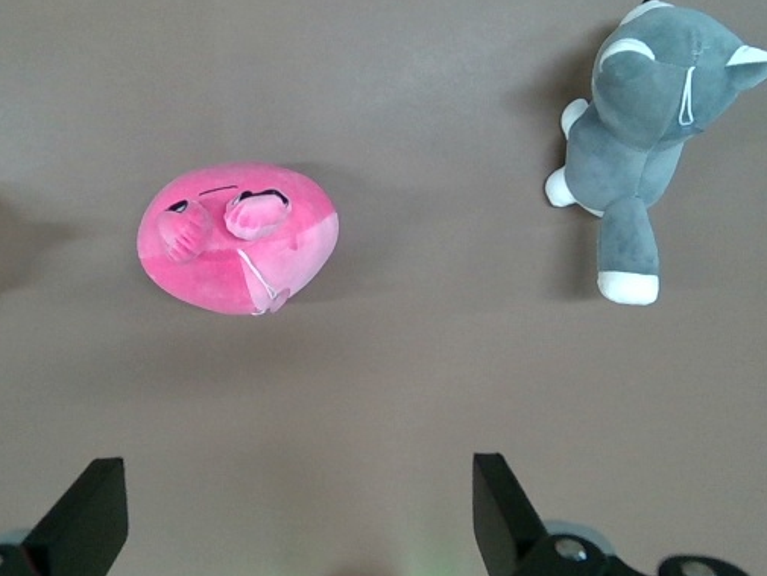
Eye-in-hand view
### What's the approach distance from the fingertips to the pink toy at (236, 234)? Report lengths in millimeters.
Approx. 304mm.

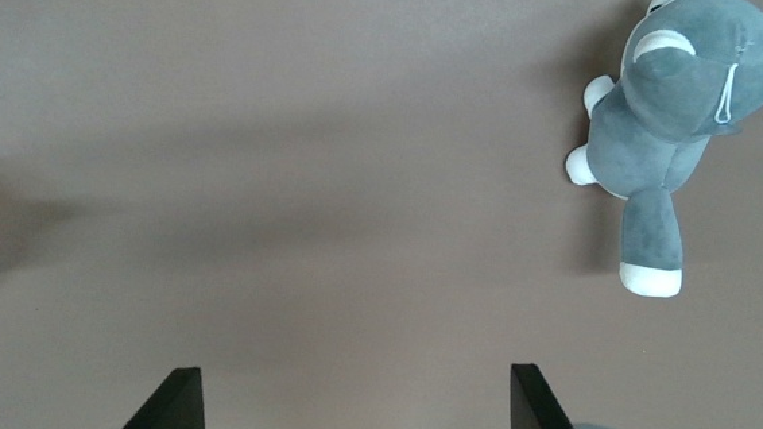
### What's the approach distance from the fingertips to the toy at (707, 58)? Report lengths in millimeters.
Approx. 225mm.

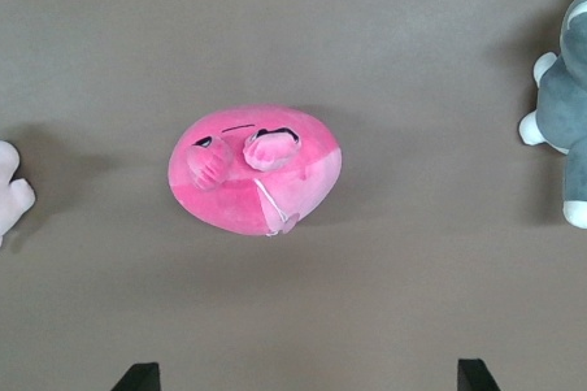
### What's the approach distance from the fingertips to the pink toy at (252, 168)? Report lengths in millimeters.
Approx. 328mm.

